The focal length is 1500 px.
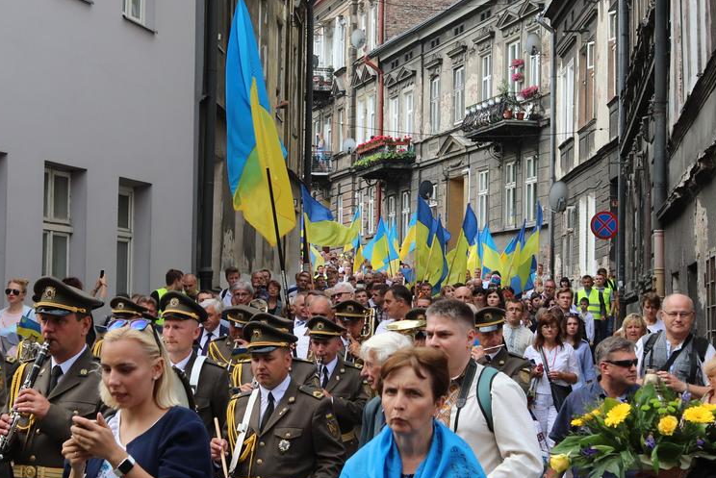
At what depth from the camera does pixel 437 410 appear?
487 centimetres

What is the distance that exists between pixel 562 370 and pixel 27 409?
9241mm

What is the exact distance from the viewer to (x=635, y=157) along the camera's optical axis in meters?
27.6

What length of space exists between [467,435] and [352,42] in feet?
192

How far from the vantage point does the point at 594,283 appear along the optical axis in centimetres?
2581

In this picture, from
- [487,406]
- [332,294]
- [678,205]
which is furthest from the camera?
[678,205]

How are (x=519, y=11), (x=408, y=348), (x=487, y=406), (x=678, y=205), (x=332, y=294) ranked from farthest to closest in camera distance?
(x=519, y=11)
(x=678, y=205)
(x=332, y=294)
(x=487, y=406)
(x=408, y=348)

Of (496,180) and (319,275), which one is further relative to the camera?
(496,180)

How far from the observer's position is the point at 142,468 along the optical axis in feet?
15.9

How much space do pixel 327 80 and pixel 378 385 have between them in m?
62.4

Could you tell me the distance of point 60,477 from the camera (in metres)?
6.80

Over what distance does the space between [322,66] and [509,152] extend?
21610mm

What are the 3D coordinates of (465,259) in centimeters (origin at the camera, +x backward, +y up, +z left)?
(-3241, -43, -230)

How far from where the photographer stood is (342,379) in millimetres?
9776

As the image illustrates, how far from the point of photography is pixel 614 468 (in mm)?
5612

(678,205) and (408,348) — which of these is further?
(678,205)

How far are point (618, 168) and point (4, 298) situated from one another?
63.9 feet

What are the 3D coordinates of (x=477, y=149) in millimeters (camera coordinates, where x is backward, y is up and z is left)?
(-51022, 3029, -4039)

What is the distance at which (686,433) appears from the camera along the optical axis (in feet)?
18.1

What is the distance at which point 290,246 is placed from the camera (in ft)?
99.5

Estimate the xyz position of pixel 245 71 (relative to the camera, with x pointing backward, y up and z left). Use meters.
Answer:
(-16.23, 1.82, 1.22)

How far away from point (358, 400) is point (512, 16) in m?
38.9

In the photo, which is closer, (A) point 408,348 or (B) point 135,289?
(A) point 408,348
